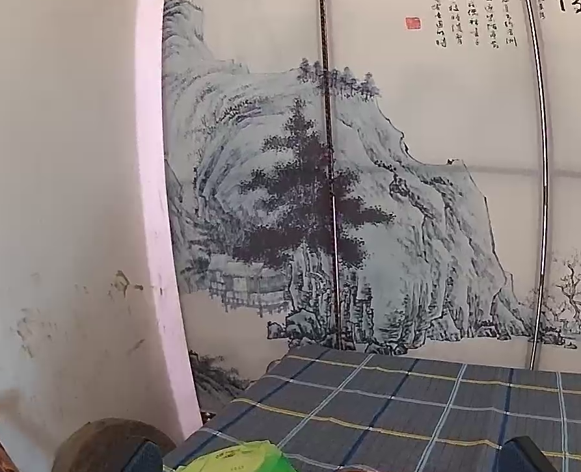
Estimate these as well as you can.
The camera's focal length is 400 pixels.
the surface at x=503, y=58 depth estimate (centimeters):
76.2
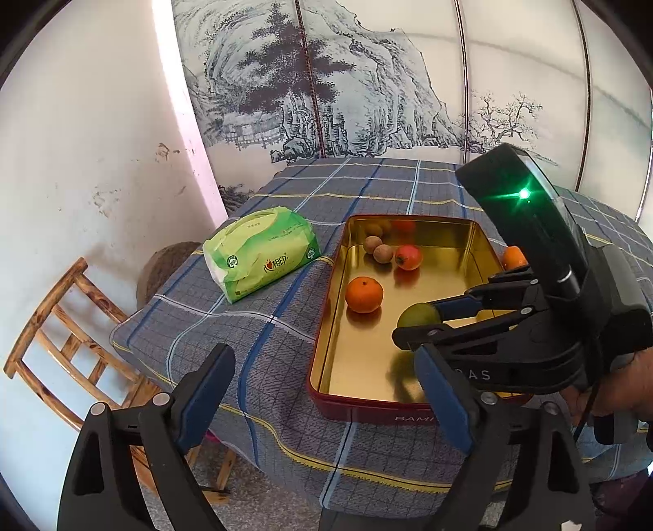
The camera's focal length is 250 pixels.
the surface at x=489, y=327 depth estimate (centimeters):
11.1
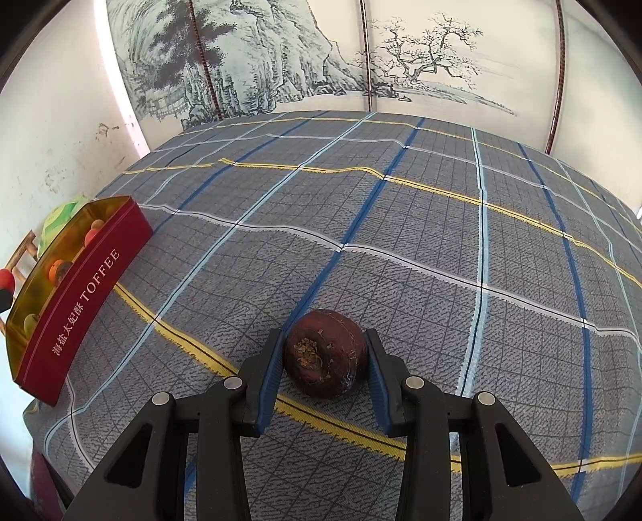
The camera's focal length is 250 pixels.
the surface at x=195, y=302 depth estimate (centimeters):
15.7
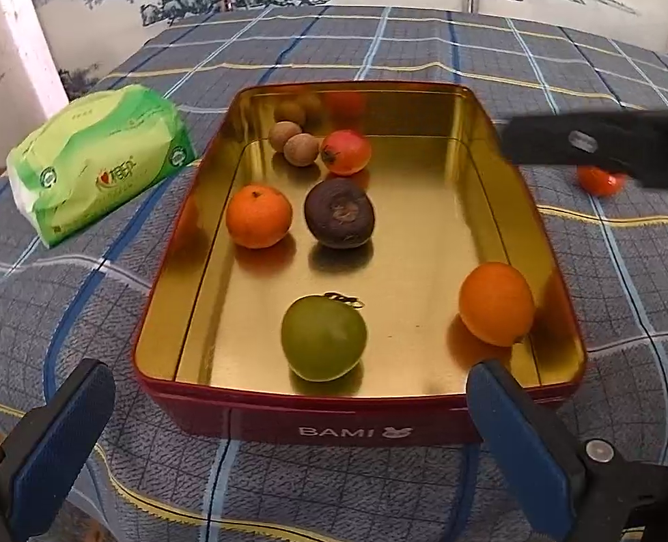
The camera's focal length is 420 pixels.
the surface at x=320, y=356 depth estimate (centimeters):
17.1
